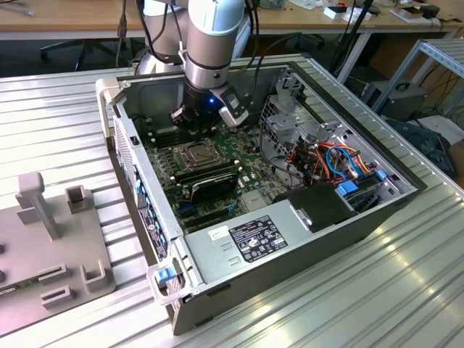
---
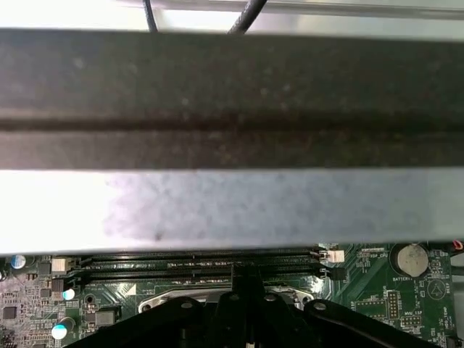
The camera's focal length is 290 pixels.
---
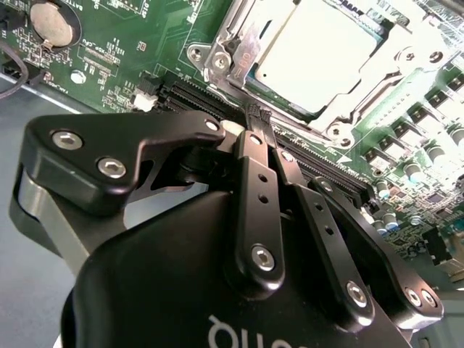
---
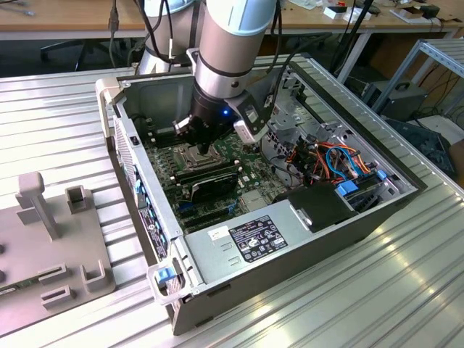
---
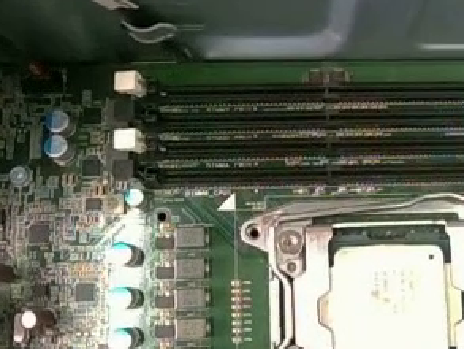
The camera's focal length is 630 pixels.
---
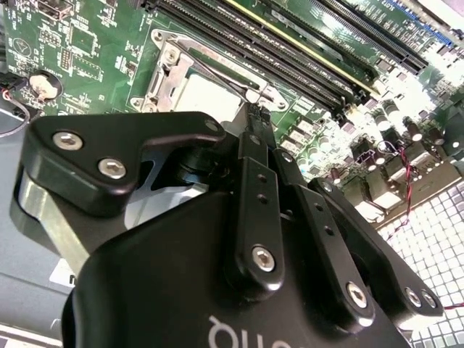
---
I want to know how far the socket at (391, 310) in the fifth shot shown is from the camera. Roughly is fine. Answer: approx. 0.21 m
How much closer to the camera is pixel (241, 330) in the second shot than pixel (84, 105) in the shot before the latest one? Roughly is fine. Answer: 0.17 m
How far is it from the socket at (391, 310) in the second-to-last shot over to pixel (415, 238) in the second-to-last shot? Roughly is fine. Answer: approx. 0.03 m
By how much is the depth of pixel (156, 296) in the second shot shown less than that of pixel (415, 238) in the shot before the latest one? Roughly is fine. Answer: 0.05 m
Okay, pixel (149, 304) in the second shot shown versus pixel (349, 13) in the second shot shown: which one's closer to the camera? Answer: pixel (149, 304) in the second shot shown
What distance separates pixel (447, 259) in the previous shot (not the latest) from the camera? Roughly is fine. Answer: approx. 0.21 m
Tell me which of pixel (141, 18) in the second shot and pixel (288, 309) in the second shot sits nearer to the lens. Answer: pixel (288, 309) in the second shot
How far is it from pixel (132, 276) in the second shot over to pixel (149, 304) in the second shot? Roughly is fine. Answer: approx. 0.02 m
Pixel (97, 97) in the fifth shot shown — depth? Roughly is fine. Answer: approx. 0.24 m
